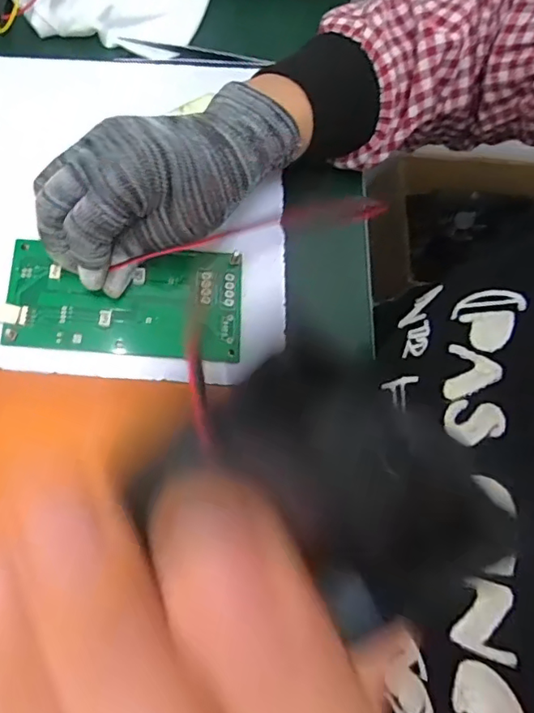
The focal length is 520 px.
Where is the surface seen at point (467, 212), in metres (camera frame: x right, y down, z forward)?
(0.325, -0.268, 1.017)

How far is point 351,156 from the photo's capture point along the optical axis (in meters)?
0.334

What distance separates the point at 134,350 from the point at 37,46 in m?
0.224

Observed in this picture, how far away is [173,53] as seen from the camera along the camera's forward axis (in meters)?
0.337

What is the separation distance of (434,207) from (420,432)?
0.841 meters

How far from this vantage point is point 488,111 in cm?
33.7

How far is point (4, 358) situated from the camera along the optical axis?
26.5 cm

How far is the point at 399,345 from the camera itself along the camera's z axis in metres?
0.296

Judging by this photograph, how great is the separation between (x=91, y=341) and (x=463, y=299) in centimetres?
18.7

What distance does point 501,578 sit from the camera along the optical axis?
0.229 metres

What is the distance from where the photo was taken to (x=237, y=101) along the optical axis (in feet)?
0.896

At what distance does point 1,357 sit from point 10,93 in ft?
0.800

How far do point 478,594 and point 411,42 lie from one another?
27.8cm

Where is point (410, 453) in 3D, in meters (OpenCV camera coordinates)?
(0.057, 0.040, 0.266)

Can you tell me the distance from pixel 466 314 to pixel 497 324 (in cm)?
1.6

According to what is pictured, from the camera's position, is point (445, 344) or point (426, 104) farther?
point (426, 104)

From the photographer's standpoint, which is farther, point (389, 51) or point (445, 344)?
point (389, 51)

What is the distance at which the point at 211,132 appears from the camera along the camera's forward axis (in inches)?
9.94

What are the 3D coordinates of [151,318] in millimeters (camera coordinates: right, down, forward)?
(-70, -24, 290)

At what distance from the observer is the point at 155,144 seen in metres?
0.226
